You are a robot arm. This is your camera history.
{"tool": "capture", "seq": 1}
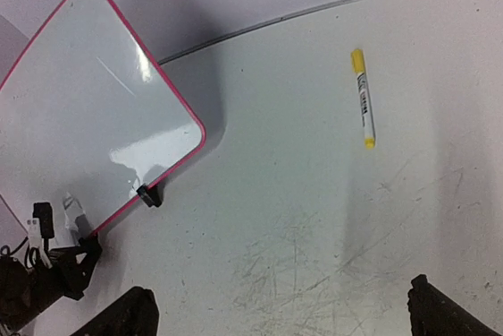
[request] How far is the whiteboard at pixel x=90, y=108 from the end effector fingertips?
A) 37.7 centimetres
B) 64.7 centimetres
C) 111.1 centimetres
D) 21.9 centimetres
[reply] A
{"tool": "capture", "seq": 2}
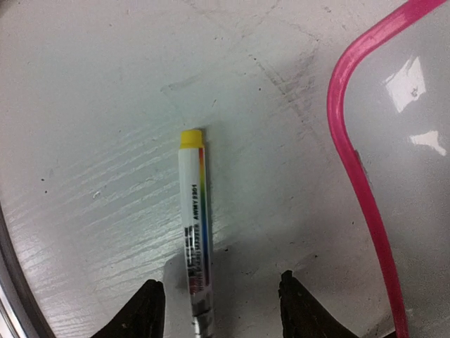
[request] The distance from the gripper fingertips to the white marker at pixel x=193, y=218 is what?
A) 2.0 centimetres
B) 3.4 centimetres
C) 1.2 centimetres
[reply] B
